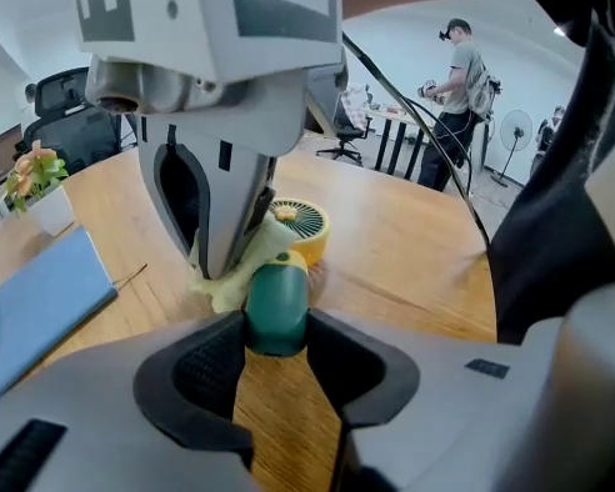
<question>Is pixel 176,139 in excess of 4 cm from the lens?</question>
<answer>Yes.</answer>
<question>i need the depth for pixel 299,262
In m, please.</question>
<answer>0.107 m.</answer>
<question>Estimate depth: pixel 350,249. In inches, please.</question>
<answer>8.1 in.</answer>
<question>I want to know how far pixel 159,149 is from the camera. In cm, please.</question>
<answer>8.6 cm.</answer>
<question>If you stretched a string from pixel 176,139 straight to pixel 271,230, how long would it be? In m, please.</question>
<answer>0.080 m.</answer>
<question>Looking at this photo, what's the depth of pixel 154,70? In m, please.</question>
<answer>0.042 m.</answer>
